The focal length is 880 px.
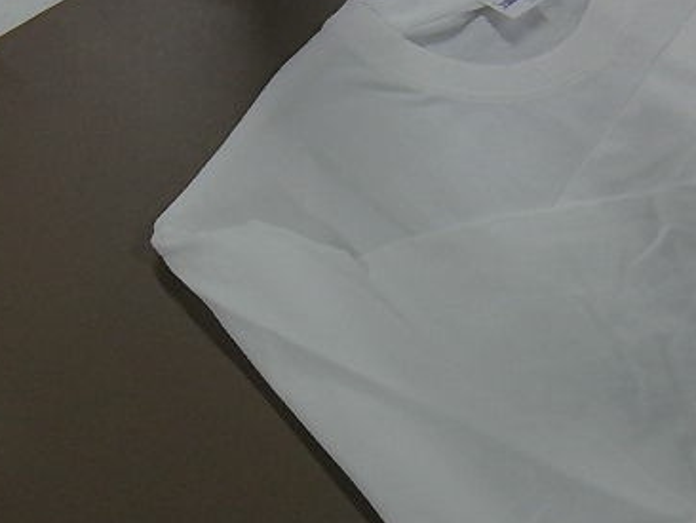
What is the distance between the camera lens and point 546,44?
502 mm

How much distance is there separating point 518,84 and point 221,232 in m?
0.18

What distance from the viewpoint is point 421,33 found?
49.9 cm

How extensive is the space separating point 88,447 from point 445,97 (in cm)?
25.7

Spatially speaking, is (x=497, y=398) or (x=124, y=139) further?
(x=124, y=139)

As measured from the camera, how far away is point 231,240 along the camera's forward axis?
42.9 cm

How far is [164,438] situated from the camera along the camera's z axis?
381 millimetres

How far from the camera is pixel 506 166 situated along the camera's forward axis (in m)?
0.46

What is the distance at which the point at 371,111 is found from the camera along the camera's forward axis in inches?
18.58

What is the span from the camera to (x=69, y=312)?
1.333 ft

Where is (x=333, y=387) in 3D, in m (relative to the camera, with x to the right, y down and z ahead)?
(-0.006, 0.057, 0.396)

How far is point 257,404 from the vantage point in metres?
0.39

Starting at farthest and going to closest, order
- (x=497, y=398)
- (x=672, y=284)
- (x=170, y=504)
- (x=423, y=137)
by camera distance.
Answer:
(x=423, y=137) > (x=672, y=284) > (x=497, y=398) > (x=170, y=504)

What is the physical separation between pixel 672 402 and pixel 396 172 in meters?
0.17

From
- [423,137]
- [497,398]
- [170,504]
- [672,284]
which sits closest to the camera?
[170,504]

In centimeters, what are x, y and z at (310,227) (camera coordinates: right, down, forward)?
(-1.8, -1.7, 43.6)

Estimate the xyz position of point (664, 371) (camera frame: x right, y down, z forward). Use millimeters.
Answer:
(145, 51, 410)

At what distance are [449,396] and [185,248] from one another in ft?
0.47

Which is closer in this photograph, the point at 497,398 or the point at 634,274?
the point at 497,398

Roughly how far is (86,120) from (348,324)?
176 millimetres

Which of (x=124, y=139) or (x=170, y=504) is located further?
(x=124, y=139)

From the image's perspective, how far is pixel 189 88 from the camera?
472mm

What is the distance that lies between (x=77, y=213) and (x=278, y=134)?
0.11 meters
